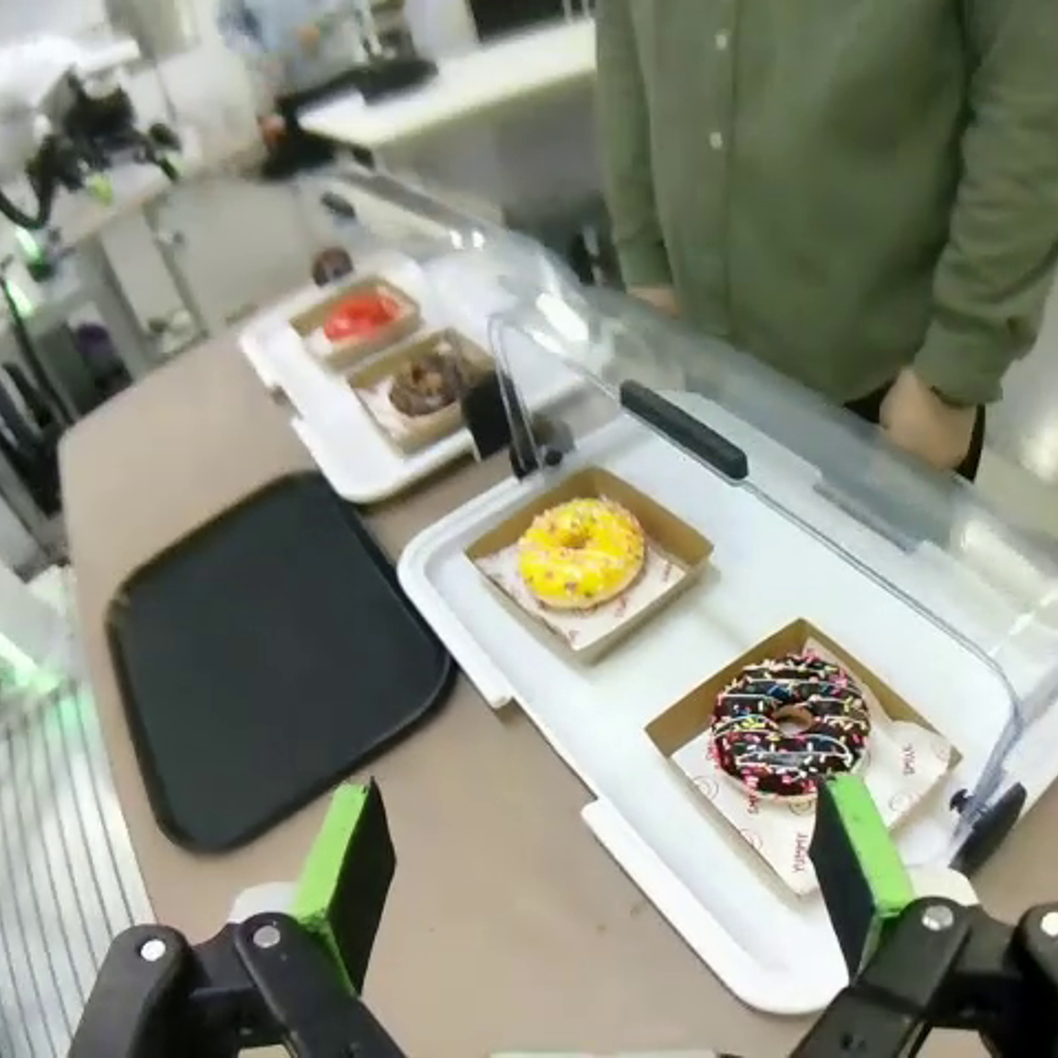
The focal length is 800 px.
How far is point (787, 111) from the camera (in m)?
0.50
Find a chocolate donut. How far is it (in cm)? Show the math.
Position in the image: (799, 688)
Opposite edges: (739, 779), (845, 673)
Size in pixels = sqrt((845 - 739)**2 + (779 - 673)**2) = 150 px
Physical size ~ 9.0 cm
Distance from the camera = focal length * physical size / size in pixels = 800 * 9.0 / 150 = 48.0 cm
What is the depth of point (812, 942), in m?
0.39
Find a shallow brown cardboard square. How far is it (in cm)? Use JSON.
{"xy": [673, 534], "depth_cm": 61.0}
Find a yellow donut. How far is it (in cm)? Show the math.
Position in the image: (585, 549)
Opposite edges: (525, 581), (637, 525)
Size in pixels = sqrt((637 - 525)**2 + (581 - 525)**2) = 125 px
Physical size ~ 9.6 cm
Distance from the camera = focal length * physical size / size in pixels = 800 * 9.6 / 125 = 61.4 cm
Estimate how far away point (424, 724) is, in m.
0.58
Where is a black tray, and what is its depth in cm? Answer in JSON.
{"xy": [276, 660], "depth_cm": 65.1}
